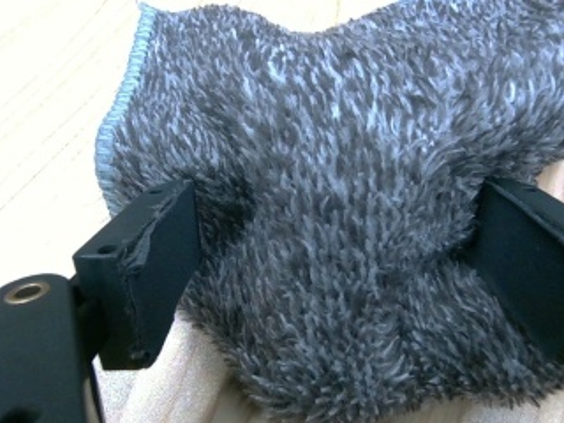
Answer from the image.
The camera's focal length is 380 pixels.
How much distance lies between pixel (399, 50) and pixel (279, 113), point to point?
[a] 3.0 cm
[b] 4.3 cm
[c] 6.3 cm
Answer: a
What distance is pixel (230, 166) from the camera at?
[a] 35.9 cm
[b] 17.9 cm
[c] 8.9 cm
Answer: c
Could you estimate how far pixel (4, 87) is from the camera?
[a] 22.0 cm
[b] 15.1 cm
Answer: b
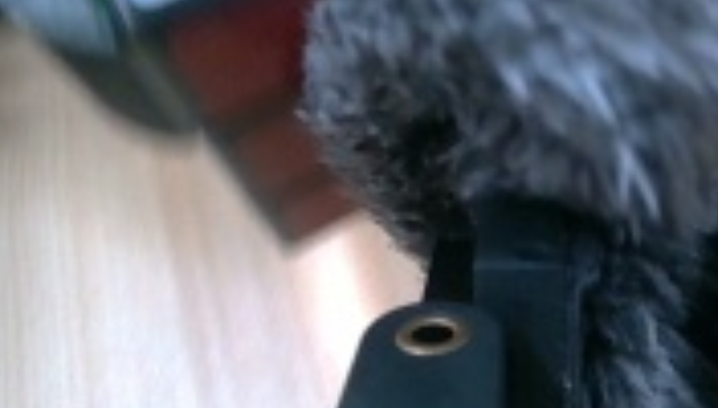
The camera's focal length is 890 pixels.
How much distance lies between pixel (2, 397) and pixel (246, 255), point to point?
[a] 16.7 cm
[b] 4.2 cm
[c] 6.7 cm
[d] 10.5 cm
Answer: c
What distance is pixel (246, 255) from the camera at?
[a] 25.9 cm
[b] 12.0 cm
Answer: a
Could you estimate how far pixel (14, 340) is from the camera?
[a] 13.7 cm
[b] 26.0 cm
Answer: b
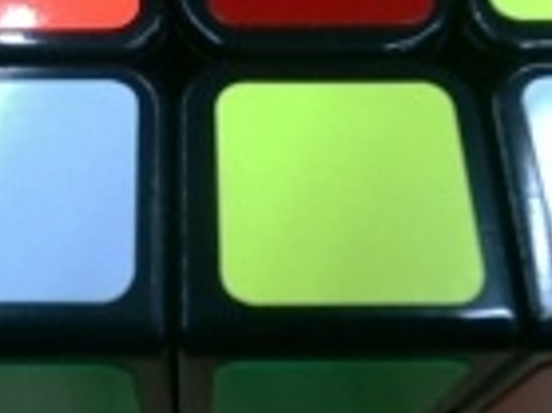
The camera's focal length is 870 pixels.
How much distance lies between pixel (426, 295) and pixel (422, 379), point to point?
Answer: 0.8 cm
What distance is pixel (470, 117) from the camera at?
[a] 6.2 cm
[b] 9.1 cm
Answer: a
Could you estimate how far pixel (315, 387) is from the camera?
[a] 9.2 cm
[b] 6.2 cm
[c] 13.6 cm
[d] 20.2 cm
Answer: b
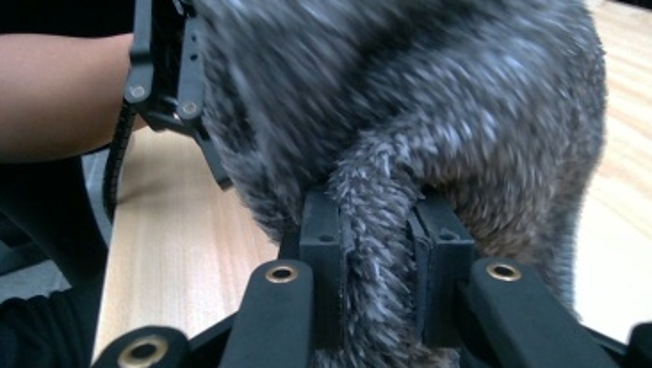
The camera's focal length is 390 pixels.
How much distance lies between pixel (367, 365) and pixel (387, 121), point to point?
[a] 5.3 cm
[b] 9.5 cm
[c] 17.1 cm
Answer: a
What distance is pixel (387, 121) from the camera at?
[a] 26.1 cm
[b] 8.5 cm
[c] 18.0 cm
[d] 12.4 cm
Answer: b
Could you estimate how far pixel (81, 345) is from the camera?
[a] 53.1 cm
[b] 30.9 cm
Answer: b
